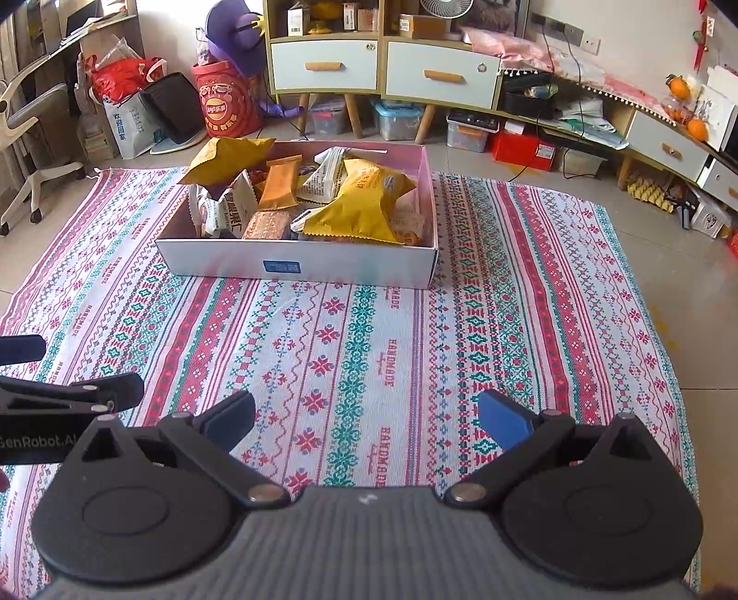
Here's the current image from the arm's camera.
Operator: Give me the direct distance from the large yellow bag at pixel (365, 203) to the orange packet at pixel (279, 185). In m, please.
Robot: 0.121 metres.
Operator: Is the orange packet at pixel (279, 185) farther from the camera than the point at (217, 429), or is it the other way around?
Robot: The orange packet at pixel (279, 185).
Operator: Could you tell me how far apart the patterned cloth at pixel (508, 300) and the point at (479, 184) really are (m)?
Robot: 0.197 metres.
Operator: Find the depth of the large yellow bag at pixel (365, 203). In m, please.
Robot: 0.248 metres.
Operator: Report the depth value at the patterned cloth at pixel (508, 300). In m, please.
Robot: 0.287 metres.
